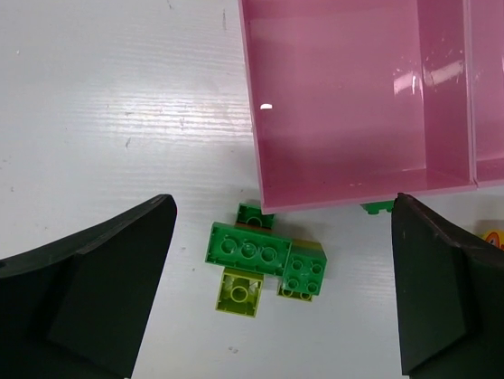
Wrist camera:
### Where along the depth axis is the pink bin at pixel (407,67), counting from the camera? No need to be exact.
Roughly 30 cm

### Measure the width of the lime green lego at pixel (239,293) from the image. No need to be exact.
Roughly 3 cm

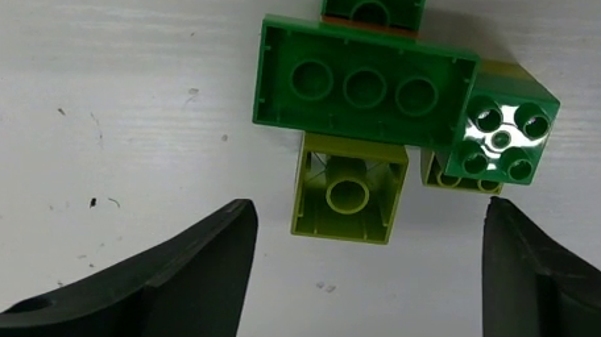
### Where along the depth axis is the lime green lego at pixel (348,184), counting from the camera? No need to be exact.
Roughly 16 cm

